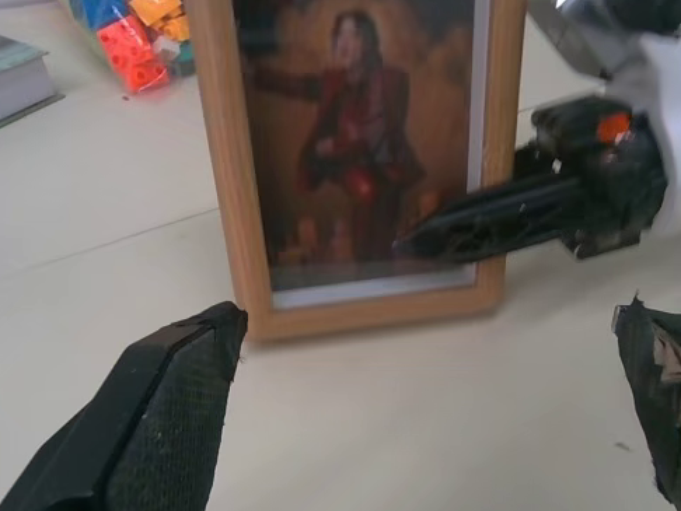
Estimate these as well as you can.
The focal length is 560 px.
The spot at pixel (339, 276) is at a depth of 9.3 inches.
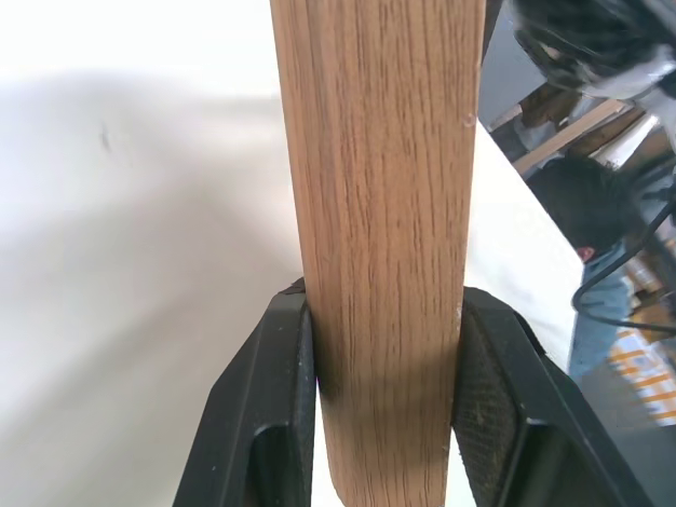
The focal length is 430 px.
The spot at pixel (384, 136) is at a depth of 2.5 inches.
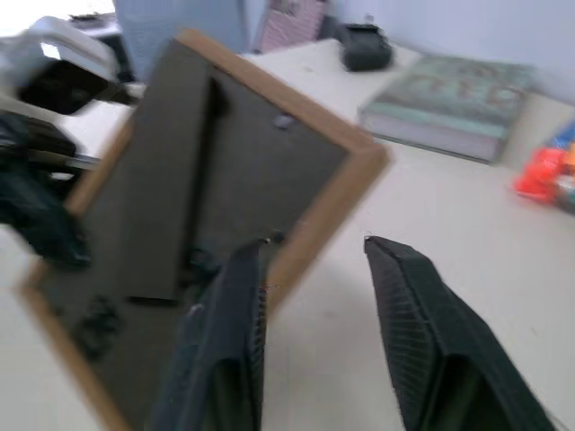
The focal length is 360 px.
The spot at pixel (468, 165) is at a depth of 15.9 inches.
